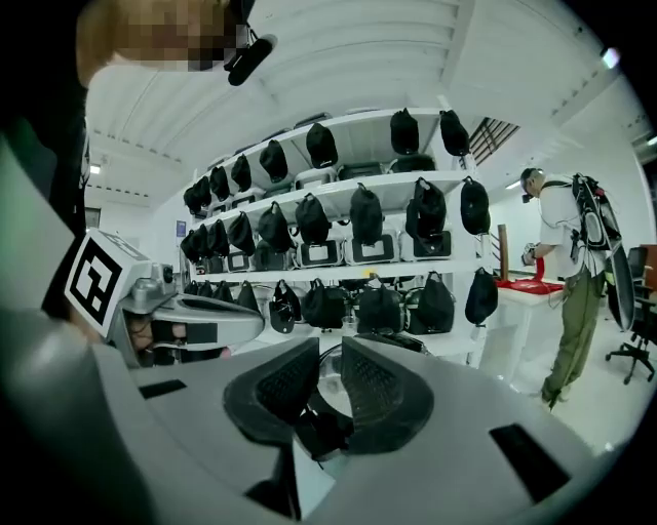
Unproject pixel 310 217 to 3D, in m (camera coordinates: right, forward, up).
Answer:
(-0.071, 0.651, 0.189)

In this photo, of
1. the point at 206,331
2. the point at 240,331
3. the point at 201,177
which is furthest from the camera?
the point at 201,177

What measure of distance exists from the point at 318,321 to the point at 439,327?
0.564 metres

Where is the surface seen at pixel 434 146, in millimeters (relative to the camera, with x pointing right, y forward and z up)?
(732, 780, 788)

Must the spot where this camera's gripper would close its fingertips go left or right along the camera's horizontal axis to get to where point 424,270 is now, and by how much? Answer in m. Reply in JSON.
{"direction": "right", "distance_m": 0.432}

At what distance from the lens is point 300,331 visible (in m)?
0.919

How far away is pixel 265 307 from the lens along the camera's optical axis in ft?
3.455

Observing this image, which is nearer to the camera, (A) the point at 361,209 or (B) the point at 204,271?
(A) the point at 361,209

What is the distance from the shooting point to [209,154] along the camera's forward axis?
5.396 ft

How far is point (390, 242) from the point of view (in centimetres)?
83.2

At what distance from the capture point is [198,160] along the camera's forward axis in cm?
170.0

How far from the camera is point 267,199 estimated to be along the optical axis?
812 millimetres

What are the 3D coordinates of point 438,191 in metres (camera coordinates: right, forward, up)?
(0.451, 0.514, 0.285)

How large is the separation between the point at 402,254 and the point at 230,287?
1134mm

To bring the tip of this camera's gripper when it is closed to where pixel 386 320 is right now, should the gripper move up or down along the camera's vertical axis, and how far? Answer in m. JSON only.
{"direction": "down", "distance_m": 0.196}

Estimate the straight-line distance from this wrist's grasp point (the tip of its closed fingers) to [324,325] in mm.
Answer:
663

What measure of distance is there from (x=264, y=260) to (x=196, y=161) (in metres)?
2.330

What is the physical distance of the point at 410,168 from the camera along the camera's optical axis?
2.465ft

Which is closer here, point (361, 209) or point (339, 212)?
point (361, 209)

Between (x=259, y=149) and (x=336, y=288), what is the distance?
1.041 meters

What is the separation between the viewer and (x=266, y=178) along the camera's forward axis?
1.192 meters

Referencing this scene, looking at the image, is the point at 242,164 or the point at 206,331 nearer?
the point at 206,331

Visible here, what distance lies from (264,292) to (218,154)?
7.065 ft

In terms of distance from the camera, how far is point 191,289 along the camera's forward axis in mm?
969

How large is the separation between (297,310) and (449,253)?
89.6 cm

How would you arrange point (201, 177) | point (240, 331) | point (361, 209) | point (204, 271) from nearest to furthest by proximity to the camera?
point (240, 331), point (361, 209), point (201, 177), point (204, 271)

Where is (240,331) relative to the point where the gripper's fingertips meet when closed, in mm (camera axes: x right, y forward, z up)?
(-76, 23, -14)
